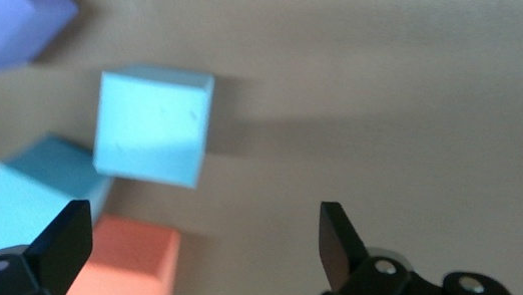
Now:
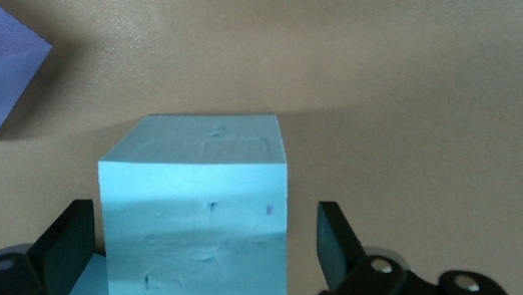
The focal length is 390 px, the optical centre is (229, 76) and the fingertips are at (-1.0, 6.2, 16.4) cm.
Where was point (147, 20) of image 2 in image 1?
[142, 2]
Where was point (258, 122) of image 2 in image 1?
[200, 76]
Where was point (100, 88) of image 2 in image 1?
[105, 40]
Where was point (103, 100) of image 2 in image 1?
[105, 48]
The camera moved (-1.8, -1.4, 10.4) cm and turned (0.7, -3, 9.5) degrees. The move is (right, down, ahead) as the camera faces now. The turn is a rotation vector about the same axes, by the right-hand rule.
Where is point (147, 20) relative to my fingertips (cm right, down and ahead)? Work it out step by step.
In image 1: (142, 2)
Lens distortion: small
Corrected for the turn = (142, 2) rotated by (-0.7, 3, -9.5) degrees = (153, 21)
Shift in x = 153 - 147 = 6 px, too small to triangulate
Depth ≈ 17.5 cm
Right of the camera = (x - centre x) × depth / focal length = (147 - 229) × 17.5 / 390 = -3.7 cm
Down from the camera = (y - centre y) × depth / focal length = (20 - 76) × 17.5 / 390 = -2.5 cm
Offset = (right, down, depth) - fingertips = (-3.7, -2.5, 17.5) - (-1.0, 6.2, 16.4) = (-2.7, -8.7, 1.1) cm
Between the fingers? no
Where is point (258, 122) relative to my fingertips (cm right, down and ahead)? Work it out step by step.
In image 1: (200, 76)
Lens distortion: small
Corrected for the turn = (200, 76) rotated by (-0.7, 3, -9.5) degrees = (221, 84)
Shift in y = 84 - 122 = -38 px
Pixels from centre = 84 - 76 = 8 px
Depth = (focal length × move down - pixels from centre × move ahead) / shift = (390 × (-1.4) - 8 × 10.4) / (-38) = (-546 - 83.2) / (-38) = -629.2 / (-38) = 16.6 cm
Right of the camera = (x - centre x) × depth / focal length = (258 - 229) × 16.6 / 390 = 1.2 cm
Down from the camera = (y - centre y) × depth / focal length = (122 - 76) × 16.6 / 390 = 2.0 cm
Offset = (right, down, depth) - fingertips = (1.2, 2.0, 16.6) - (-1.0, 6.2, 16.4) = (2.2, -4.2, 0.2) cm
Between the fingers? no
